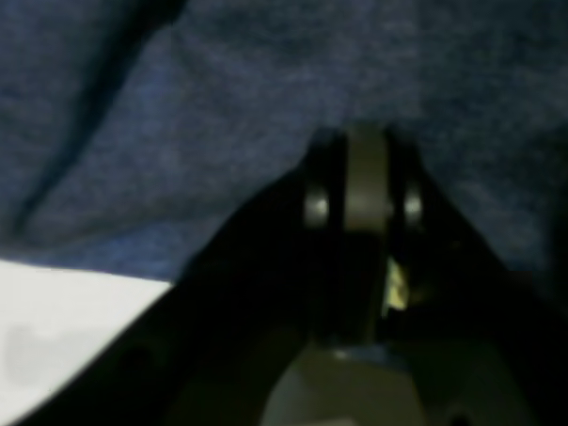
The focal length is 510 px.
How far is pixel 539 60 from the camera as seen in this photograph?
0.357 ft

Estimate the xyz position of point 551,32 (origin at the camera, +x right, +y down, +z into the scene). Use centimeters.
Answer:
(6.2, -4.2, 10.9)

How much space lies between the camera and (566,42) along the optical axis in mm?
109

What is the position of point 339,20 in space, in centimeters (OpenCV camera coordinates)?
(1.2, -4.2, 11.0)

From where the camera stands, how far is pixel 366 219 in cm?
9.2

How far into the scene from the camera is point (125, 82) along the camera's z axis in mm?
109

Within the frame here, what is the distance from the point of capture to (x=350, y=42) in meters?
0.110

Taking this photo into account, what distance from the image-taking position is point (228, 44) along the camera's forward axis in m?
0.109

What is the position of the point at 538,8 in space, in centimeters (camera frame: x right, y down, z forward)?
(5.8, -4.7, 10.8)

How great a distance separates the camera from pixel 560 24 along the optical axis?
4.27 inches

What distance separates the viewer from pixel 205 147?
111 millimetres

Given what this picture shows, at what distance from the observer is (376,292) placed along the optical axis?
0.097m
